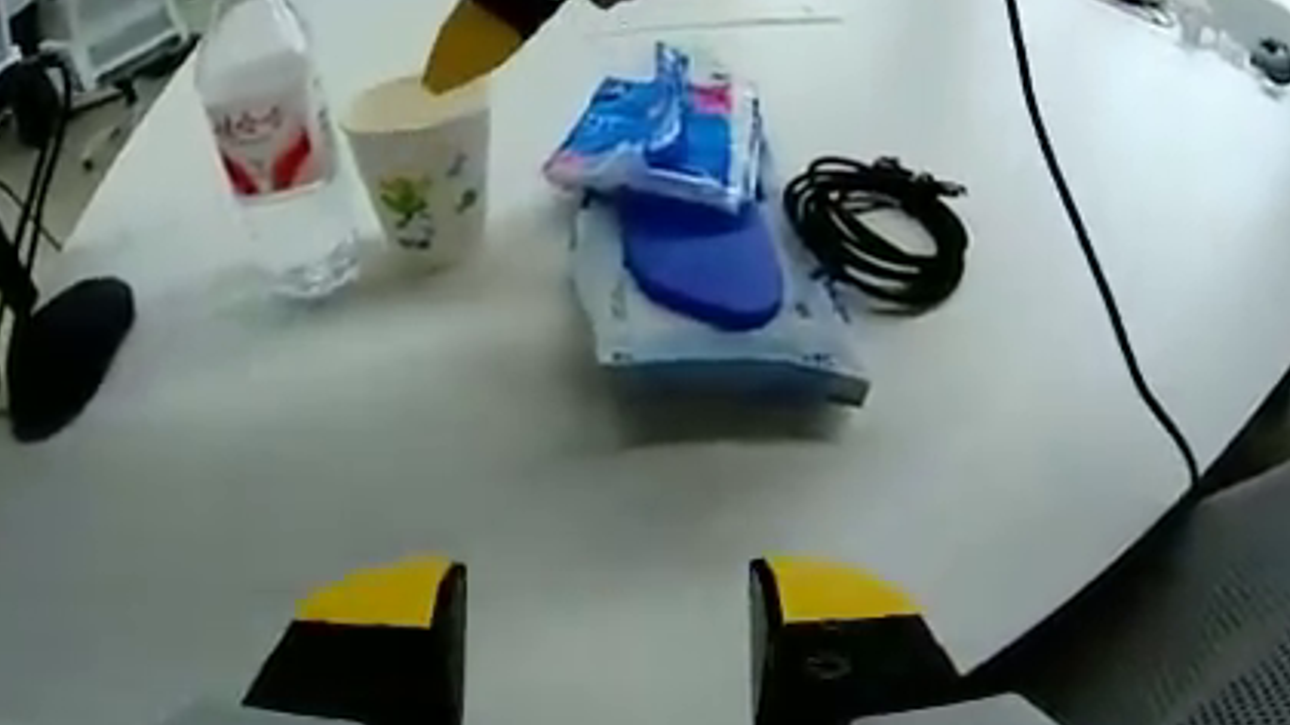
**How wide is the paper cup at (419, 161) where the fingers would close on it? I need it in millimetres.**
58 millimetres

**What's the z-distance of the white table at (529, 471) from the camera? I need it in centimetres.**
22.7 centimetres

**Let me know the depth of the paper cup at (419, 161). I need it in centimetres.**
27.1 centimetres

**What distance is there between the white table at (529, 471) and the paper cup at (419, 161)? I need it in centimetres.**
13.9 centimetres

